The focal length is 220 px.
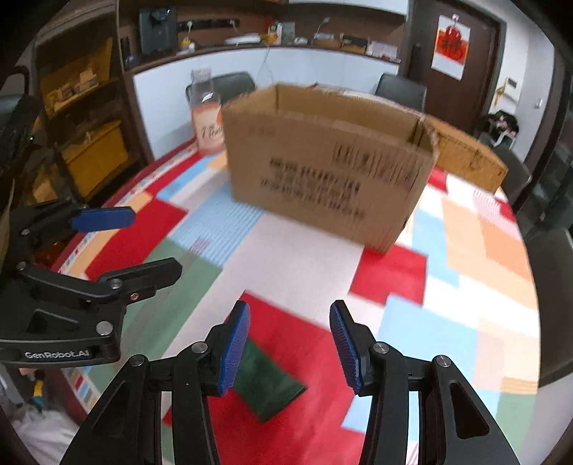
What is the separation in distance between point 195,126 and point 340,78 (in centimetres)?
180.1

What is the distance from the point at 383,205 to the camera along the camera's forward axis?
215 mm

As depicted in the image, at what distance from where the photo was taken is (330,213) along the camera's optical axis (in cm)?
26.0

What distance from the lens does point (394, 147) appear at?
16.2 centimetres

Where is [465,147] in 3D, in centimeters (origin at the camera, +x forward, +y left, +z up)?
(37.0, -42.8, 24.1)

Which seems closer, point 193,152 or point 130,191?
point 130,191

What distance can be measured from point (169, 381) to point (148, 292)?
0.06 m

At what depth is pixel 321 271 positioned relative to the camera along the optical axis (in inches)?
10.13

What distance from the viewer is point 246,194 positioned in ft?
0.98

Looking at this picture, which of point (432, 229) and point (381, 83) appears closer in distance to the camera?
point (432, 229)

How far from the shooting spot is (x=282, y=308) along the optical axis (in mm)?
228

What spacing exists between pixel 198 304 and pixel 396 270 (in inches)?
9.60

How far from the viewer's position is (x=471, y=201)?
0.37m

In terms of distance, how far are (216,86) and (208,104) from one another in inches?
22.84

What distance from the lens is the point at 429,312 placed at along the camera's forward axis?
0.22 m

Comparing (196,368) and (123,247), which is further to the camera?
(123,247)

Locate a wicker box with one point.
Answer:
[469,161]

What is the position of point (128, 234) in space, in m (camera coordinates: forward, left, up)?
(0.284, 0.256, 0.020)
